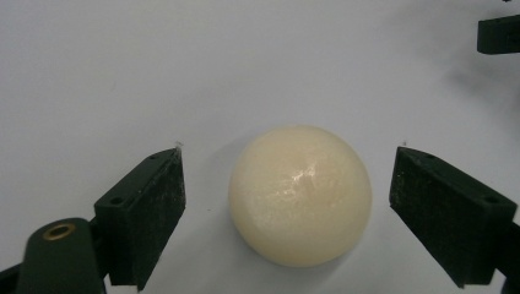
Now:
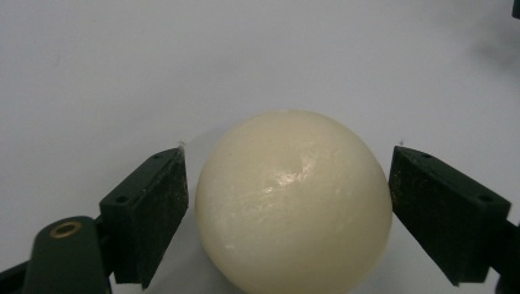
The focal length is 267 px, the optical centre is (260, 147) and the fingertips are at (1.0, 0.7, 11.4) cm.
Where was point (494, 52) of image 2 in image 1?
[466, 79]
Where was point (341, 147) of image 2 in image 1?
[336, 152]
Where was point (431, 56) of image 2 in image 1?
[414, 82]
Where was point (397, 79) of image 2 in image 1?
[385, 100]
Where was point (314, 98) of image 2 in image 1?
[316, 116]
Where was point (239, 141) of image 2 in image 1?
[260, 146]
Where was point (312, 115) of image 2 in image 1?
[313, 129]
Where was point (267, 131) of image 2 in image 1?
[281, 140]
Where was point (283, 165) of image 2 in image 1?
[293, 164]
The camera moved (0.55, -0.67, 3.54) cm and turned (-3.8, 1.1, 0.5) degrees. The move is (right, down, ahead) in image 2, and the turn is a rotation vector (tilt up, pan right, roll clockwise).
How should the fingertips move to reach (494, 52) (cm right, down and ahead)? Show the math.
Same point in image 1: (466, 79)
Lens distortion: small
With the camera's turn undone = (466, 79) rotated by (3.8, -1.1, -0.5) degrees = (461, 59)
Disparity in x = 461 − 494 = -33 px
Pixels from centre = 461 − 260 = 201 px
Depth = (focal length × move right − pixels from centre × move ahead) / disparity = (267 × 0.55 − 201 × 3.54) / (-33) = (146.85 − 711.54) / (-33) = -564.69 / (-33) = 17.1 cm
Right of the camera ≈ 15.2 cm
Down from the camera ≈ -6.2 cm
From the fingertips = (right, down, depth) − fingertips = (15.2, -6.2, 17.1) − (1.0, 0.7, 11.4) = (14.2, -6.9, 5.7) cm
Between the fingers? no
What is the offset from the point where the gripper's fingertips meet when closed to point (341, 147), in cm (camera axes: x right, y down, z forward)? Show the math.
Same point in image 1: (336, 152)
Lens distortion: small
With the camera's turn undone = (336, 152) rotated by (3.8, -1.1, -0.5) degrees = (331, 134)
Disparity in y = 134 − 147 = -13 px
Pixels from centre = 134 − 147 = -13 px
Depth = (focal length × move down − pixels from centre × move ahead) / disparity = (267 × (-0.67) − (-13) × 3.54) / (-13) = (-178.89 − (-46.02)) / (-13) = -132.87 / (-13) = 10.2 cm
Right of the camera = (x − centre x) × depth / focal length = (341 − 260) × 10.2 / 267 = 3.1 cm
Down from the camera = (y − centre y) × depth / focal length = (147 − 147) × 10.2 / 267 = 0.0 cm
From the fingertips = (right, down, depth) − fingertips = (3.1, 0.0, 10.2) − (1.0, 0.7, 11.4) = (2.1, -0.7, -1.2) cm
Between the fingers? maybe
